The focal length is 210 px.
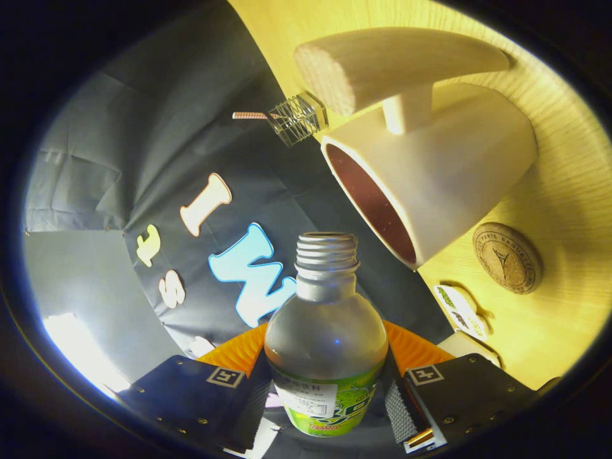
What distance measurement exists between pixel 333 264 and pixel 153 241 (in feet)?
3.925

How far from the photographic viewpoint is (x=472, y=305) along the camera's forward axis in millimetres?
215

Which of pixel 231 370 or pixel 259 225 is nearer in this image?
pixel 231 370

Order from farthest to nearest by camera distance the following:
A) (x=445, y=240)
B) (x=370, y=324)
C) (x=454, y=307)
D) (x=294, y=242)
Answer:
(x=294, y=242)
(x=454, y=307)
(x=370, y=324)
(x=445, y=240)

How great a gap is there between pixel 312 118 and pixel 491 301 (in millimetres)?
464

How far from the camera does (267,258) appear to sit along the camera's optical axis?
69.2cm

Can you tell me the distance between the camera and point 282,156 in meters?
0.703

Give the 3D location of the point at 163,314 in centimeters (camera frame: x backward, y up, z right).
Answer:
(-91.3, -54.8, -85.3)

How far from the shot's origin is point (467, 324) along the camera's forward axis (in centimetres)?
25.5

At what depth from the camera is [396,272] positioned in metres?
0.568

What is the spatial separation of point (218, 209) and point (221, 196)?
6.1cm

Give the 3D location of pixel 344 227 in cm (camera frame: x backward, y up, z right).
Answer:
(-62.1, 0.6, 11.5)

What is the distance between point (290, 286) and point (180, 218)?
2.075 ft

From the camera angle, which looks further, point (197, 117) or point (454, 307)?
point (197, 117)

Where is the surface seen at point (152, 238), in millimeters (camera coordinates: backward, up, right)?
(-929, -42, -859)

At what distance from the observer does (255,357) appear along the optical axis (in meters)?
0.087

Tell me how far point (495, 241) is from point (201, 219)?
90.5cm

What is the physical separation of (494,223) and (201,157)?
3.249ft

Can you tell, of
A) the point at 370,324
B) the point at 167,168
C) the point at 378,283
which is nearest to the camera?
the point at 370,324

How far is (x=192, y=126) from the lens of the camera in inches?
27.12

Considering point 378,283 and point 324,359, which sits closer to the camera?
point 324,359

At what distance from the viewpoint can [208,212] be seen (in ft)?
2.589

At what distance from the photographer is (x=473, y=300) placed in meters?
0.217
